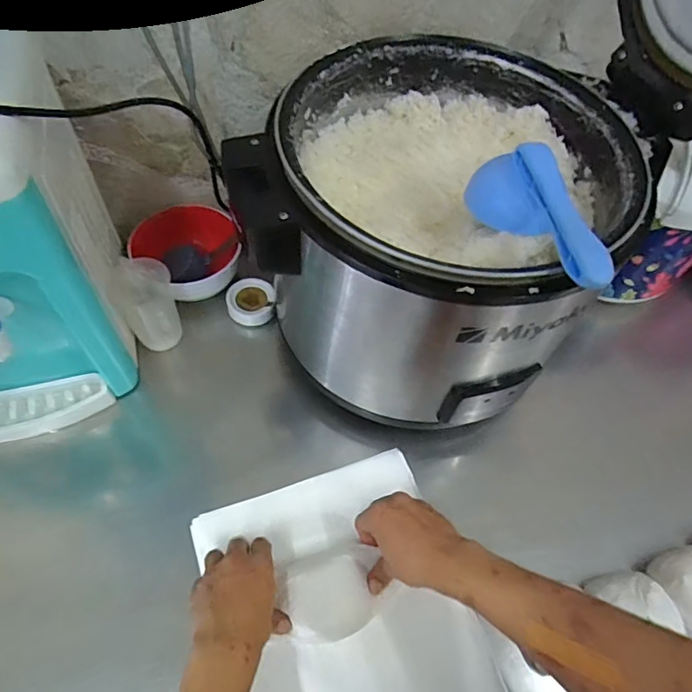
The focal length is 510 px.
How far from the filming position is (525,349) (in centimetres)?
59.6

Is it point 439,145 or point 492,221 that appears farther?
point 439,145

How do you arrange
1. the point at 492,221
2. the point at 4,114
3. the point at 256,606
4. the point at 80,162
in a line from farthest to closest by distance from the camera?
the point at 80,162
the point at 492,221
the point at 256,606
the point at 4,114

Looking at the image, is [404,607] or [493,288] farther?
[404,607]

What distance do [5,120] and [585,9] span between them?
2.223ft

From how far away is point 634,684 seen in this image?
1.081 ft

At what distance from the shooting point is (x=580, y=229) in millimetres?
401

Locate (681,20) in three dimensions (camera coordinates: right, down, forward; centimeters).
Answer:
(32.9, -32.0, 50.2)

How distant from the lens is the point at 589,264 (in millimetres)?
379

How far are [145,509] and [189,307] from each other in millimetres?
333

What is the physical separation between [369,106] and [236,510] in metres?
0.50

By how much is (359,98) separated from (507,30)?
22.7 centimetres

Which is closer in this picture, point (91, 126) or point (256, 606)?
point (256, 606)

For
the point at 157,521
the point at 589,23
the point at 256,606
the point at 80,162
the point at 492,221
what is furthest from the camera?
the point at 157,521

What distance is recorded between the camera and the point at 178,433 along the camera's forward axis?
0.82 metres

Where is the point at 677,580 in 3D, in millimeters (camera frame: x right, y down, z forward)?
(347, 246, 535)

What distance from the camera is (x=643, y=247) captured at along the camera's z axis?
0.67 m

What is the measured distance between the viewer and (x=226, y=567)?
481mm

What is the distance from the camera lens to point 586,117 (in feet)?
1.78

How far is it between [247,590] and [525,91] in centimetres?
60.1

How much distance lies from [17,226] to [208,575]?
0.35 meters

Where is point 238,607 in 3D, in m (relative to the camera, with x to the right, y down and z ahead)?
(-0.091, 0.222, 0.434)

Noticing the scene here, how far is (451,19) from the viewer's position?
2.016ft
